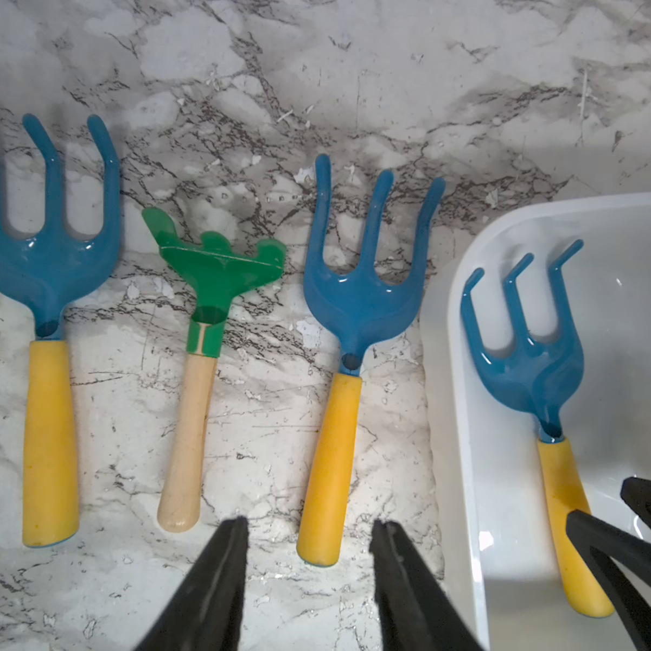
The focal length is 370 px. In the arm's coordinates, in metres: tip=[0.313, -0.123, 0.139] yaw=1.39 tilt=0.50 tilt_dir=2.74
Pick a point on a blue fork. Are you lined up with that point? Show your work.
Blue fork: at (44, 269)
Spot straight below the gripper: (282, 423)
Error right in the image ≈ -0.132 m
Error up in the image ≈ 0.086 m
Image right, in the arm's axes = (cos(yaw), sin(yaw)) = (cos(1.39), sin(1.39)) = (0.180, 0.984)
Image up, in the arm's axes = (-sin(yaw), cos(yaw)) = (-0.984, 0.180)
Move = error right × image right + error up × image up = -0.132 × (0.180, 0.984) + 0.086 × (-0.984, 0.180) = (-0.108, -0.114) m
Goal = tip + move = (0.313, -0.123) + (-0.108, -0.114) = (0.205, -0.237) m
Distance to move = √((-0.108)² + (-0.114)²) = 0.157 m
Lined up (within 0.02 m)? 0.157 ≥ 0.02, so no
